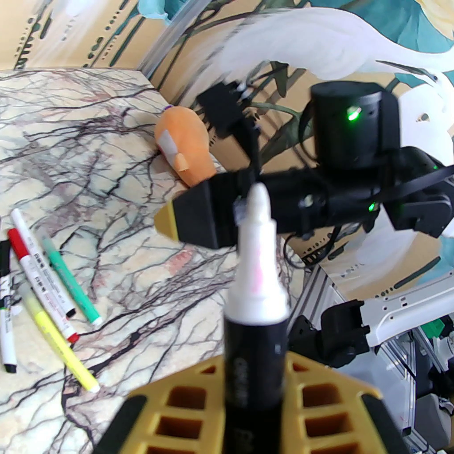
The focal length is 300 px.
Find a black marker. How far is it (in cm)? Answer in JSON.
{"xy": [255, 309], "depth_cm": 5.4}
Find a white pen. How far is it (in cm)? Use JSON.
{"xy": [56, 289], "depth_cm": 25.5}
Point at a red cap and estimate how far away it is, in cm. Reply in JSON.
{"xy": [17, 243], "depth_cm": 24.1}
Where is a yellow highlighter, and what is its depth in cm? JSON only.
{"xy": [50, 333], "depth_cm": 22.2}
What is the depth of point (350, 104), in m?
0.188
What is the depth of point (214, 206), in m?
0.235
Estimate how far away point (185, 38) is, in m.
0.682
